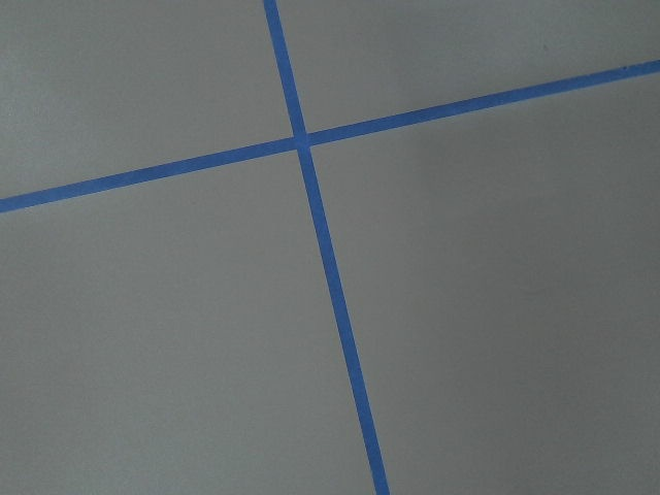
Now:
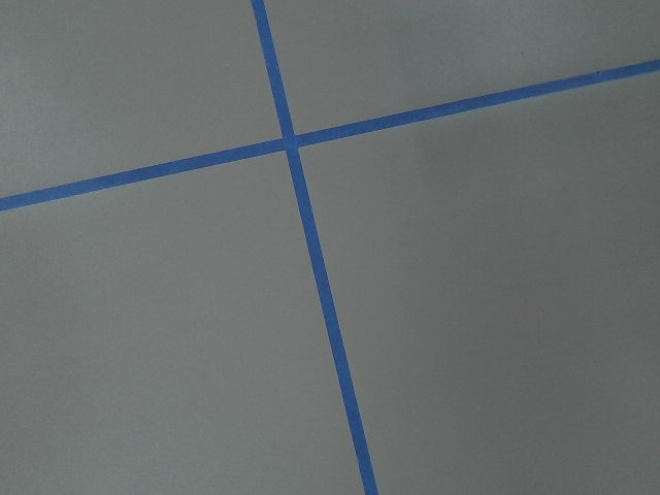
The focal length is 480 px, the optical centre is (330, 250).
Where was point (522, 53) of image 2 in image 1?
[544, 47]
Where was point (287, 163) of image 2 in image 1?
[298, 163]
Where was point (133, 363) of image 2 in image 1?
[139, 371]
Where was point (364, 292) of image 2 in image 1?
[378, 297]
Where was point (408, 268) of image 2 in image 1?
[424, 273]
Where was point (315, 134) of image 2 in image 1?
[327, 132]
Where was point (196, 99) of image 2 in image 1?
[203, 95]
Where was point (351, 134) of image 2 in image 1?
[365, 133]
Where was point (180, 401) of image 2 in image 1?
[189, 410]
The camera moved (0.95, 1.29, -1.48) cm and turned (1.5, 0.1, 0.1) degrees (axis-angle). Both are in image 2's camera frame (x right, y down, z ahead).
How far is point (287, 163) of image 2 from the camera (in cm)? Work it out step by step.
In image 1: (298, 163)
Lens distortion: small
With the camera's turn undone = (298, 163) rotated by (-1.5, -0.1, -0.1) degrees = (297, 176)
Disparity in y = 176 - 163 = 13 px
Pixels from centre = 176 - 250 = -74 px
Depth = (focal length * move down - pixels from centre * move ahead) / disparity = (480 * 1.29 - (-74) * (-1.48)) / 13 = (619.2 - 109.52) / 13 = 509.68 / 13 = 39.2 cm
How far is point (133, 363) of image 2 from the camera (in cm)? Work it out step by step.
In image 1: (139, 371)
Lens distortion: small
With the camera's turn undone = (139, 371) rotated by (-1.5, -0.1, -0.1) degrees = (137, 385)
Disparity in y = 385 - 363 = 22 px
Pixels from centre = 385 - 250 = 135 px
Depth = (focal length * move down - pixels from centre * move ahead) / disparity = (480 * 1.29 - 135 * (-1.48)) / 22 = (619.2 - (-199.8)) / 22 = 819 / 22 = 37.2 cm
